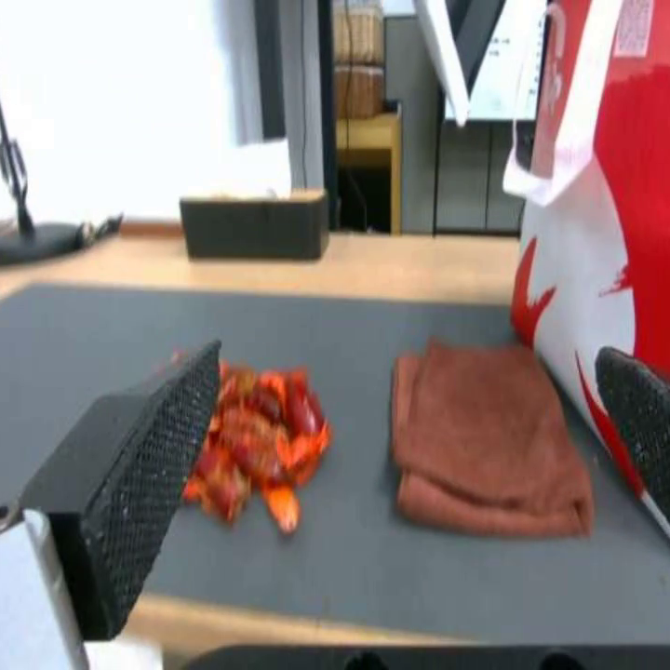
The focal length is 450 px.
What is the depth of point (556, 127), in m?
0.37
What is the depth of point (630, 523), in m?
0.31
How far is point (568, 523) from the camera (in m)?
0.30
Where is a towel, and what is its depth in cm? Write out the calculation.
Position in the image: (489, 462)
Endpoints: (392, 439), (569, 439)
Span in pixels = 569 − 392 = 177 px
Physical span ≈ 13.9 cm
Distance = focal length × physical span ÷ span in pixels = 450 × 13.9 ÷ 177 = 35.3 cm
